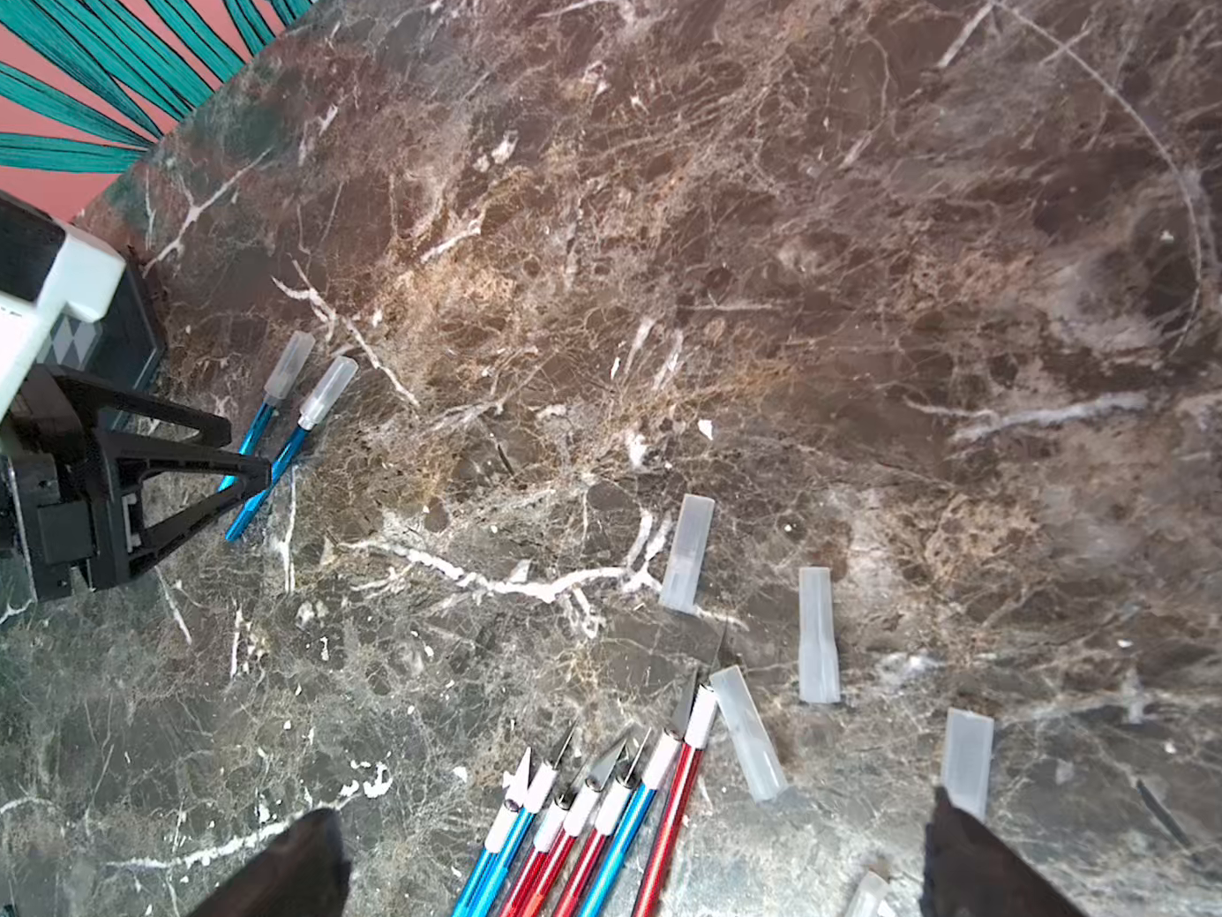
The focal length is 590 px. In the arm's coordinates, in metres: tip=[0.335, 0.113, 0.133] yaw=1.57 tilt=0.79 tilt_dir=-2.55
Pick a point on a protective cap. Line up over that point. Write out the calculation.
Protective cap: at (339, 374)
Where the gripper would land: (810, 716)
Gap right in the picture ≈ -0.246 m
Gap up in the picture ≈ 0.150 m
Picture right, in the arm's axes = (cos(yaw), sin(yaw)) = (cos(1.57), sin(1.57)) = (0.001, 1.000)
Picture up, in the arm's axes = (-sin(yaw), cos(yaw)) = (-1.000, 0.001)
Move = gap right × picture right + gap up × picture up = -0.246 × (0.001, 1.000) + 0.150 × (-1.000, 0.001) = (-0.150, -0.246) m
New position = tip + move = (0.335, 0.113) + (-0.150, -0.246) = (0.185, -0.133) m
Distance to move = √((-0.150)² + (-0.246)²) = 0.288 m
Already lined up (within 0.02 m)? 0.288 ≥ 0.02, so no
